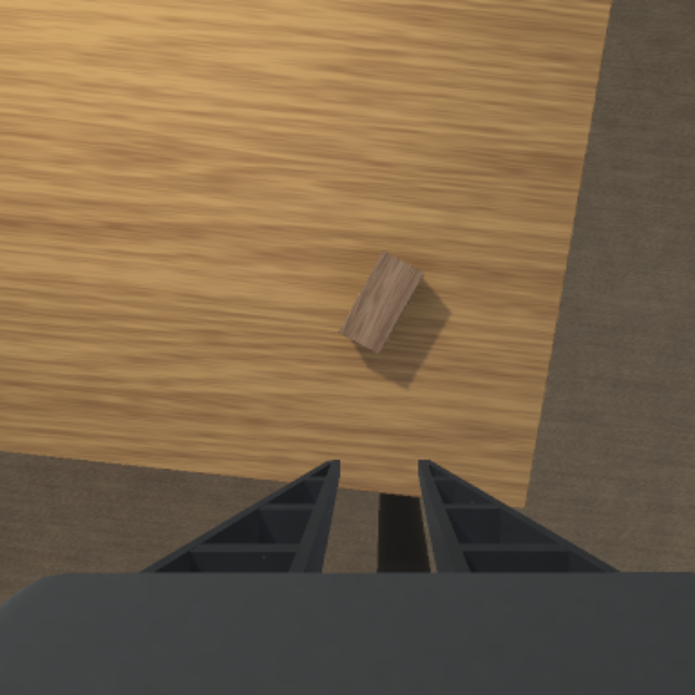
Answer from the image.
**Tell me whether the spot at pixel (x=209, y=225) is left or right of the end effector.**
Left

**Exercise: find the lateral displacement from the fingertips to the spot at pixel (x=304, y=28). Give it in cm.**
Left: 6.7 cm

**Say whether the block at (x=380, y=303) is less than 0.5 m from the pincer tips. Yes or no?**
Yes

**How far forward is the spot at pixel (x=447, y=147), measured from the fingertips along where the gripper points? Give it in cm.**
Roughly 28.8 cm

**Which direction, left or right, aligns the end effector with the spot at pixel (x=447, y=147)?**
Right

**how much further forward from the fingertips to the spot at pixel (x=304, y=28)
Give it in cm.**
Roughly 28.5 cm

